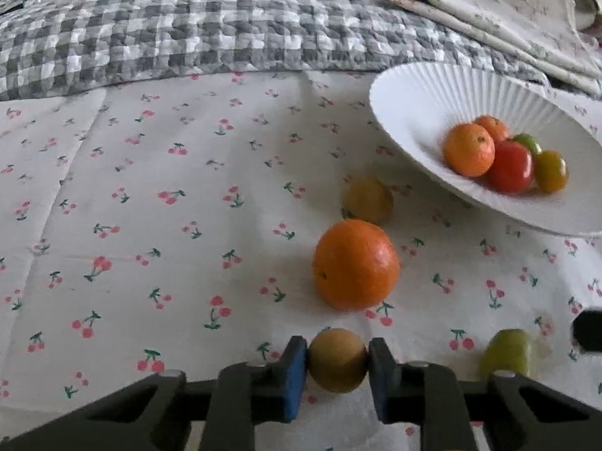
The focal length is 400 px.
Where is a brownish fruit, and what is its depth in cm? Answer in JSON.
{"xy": [368, 200], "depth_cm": 22.7}
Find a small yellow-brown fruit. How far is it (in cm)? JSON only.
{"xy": [337, 360], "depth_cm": 13.5}
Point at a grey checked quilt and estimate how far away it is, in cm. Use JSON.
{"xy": [173, 23], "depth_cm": 31.2}
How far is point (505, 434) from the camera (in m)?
0.07
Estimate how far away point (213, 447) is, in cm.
6.5
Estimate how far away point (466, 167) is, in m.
0.25
